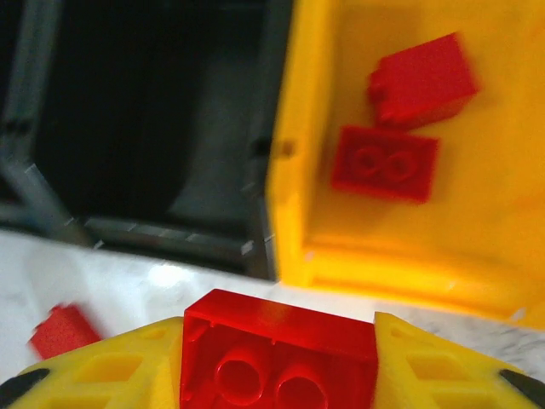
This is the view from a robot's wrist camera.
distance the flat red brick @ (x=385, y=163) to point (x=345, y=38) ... 8.4 cm
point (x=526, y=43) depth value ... 17.7 cm
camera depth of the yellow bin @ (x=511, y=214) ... 17.2 cm
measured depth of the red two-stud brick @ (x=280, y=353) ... 8.2 cm
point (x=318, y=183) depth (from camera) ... 19.1 cm
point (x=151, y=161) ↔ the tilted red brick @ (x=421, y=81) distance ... 16.4 cm
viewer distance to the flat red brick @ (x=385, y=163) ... 16.8 cm
